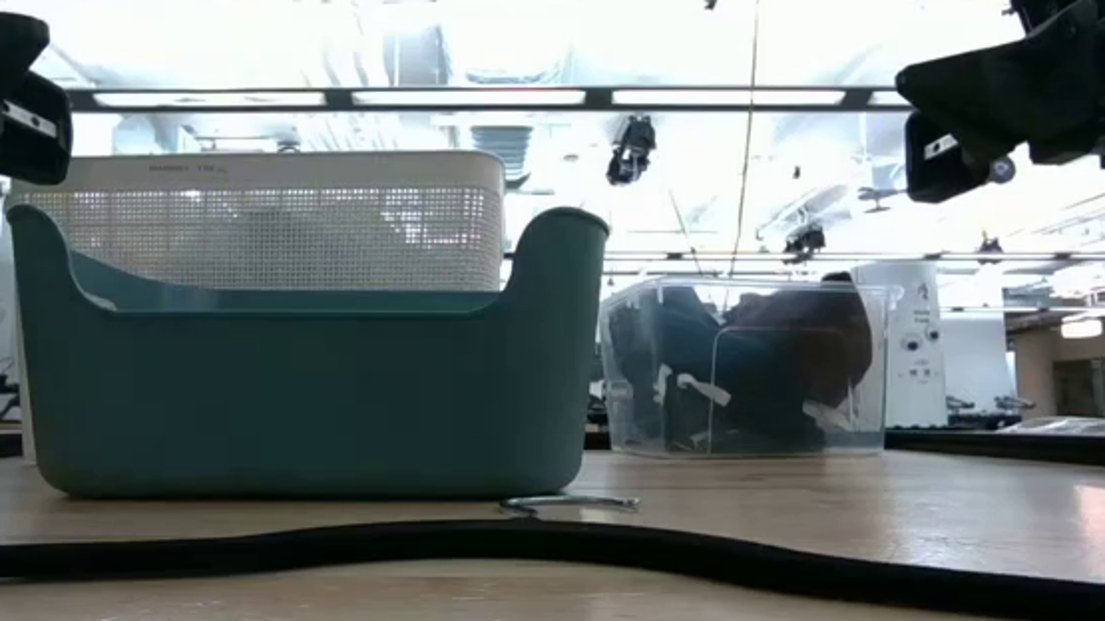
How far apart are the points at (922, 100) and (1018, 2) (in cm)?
10.5
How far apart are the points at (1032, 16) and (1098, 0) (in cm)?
3.4
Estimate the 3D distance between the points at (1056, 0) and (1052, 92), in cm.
7.7
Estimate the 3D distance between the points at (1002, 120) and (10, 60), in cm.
49.2
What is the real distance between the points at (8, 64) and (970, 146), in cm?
49.9
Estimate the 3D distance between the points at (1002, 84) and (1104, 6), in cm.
7.3
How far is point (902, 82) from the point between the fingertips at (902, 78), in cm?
0.3
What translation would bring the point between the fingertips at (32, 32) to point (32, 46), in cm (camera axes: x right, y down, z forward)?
-0.1, 0.6, 0.1
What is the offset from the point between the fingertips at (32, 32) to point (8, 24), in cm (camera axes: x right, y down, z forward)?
-0.8, -0.1, -0.6
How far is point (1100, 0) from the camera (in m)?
0.328
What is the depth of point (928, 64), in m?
0.325
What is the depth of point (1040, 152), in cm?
35.5
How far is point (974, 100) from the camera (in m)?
0.319
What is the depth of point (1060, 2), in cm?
34.6
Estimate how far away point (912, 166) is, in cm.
42.1
